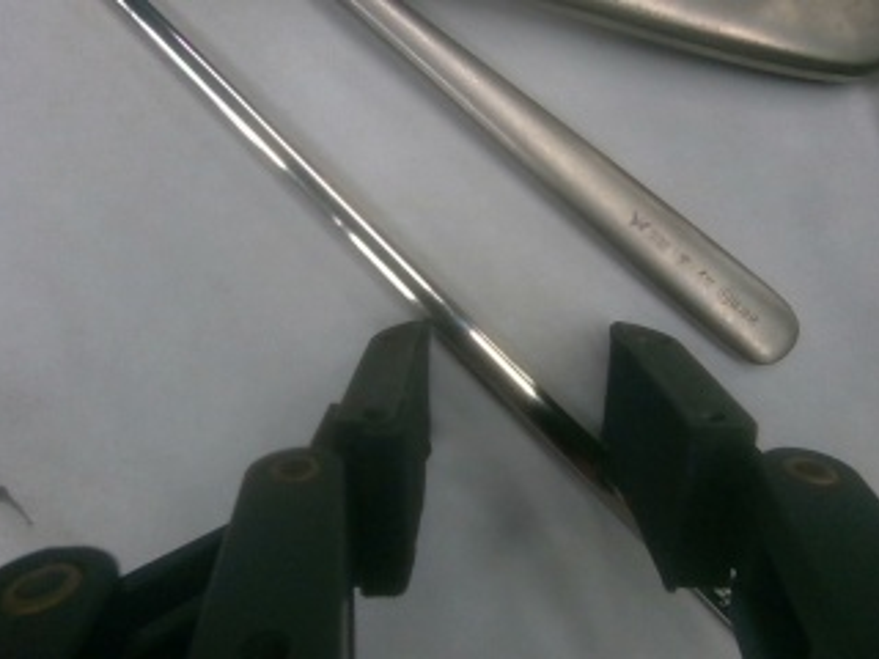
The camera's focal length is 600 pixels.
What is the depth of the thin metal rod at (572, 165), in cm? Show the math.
Real size ~ 1.0 cm
Opposite edges: (553, 190), (590, 145)
Apparent size = sqrt((590 - 553)**2 + (190 - 145)**2) = 58 px
Distance = focal length * real size / apparent size = 600 * 1.0 / 58 = 10.3 cm
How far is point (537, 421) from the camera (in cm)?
11.0
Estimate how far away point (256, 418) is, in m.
0.11
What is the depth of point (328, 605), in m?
0.05
